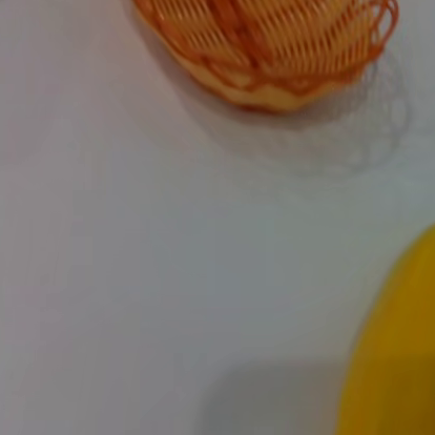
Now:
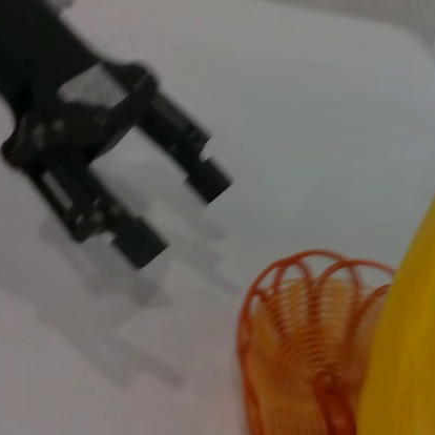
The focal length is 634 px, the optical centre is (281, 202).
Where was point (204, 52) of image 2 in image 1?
out of view
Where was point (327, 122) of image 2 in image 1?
out of view
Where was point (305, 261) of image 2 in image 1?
out of view
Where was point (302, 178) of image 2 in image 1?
out of view
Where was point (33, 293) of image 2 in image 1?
out of view
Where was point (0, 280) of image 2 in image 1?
out of view
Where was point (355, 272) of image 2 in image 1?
out of view
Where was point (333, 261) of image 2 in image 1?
out of view
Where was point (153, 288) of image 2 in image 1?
out of view
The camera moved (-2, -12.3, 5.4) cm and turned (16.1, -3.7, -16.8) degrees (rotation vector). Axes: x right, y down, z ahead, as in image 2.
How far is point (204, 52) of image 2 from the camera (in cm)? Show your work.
In image 1: out of view, so can't triangulate
Estimated depth ≈ 50.1 cm
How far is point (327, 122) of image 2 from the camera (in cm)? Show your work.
In image 1: out of view, so can't triangulate
Estimated depth ≈ 48.8 cm
